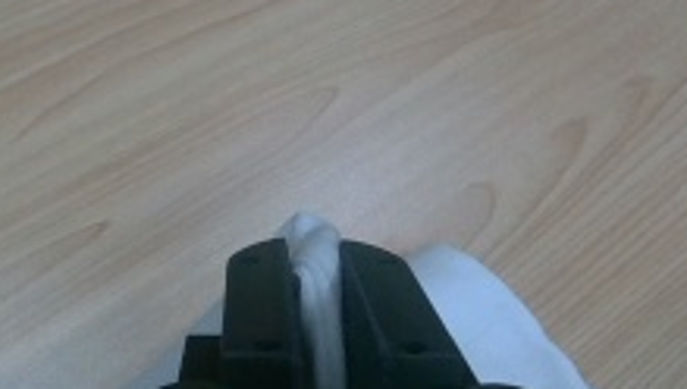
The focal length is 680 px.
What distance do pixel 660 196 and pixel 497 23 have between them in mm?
91

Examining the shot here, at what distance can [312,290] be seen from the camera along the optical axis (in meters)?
0.096

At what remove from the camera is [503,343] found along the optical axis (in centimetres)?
20.7

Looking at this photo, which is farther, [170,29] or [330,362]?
[170,29]

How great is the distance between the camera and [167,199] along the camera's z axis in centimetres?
22.2

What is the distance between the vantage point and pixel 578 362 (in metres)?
0.217

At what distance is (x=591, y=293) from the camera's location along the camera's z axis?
23.0cm

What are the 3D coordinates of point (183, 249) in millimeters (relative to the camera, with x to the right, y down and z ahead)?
(-52, 18, 213)

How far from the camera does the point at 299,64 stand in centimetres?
26.1

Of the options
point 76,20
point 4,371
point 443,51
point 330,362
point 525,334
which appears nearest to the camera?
point 330,362

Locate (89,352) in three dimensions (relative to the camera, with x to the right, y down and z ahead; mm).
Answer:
(-75, 47, 190)

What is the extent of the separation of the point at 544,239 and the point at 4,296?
0.175 m

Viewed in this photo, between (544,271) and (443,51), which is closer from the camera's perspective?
(544,271)

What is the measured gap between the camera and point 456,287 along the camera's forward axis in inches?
8.37

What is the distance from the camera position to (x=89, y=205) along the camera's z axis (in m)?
0.215

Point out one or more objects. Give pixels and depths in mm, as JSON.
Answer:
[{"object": "white cloth", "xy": [503, 337], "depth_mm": 208}]

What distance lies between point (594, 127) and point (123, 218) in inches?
6.84

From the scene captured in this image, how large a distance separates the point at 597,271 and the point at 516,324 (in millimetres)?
42
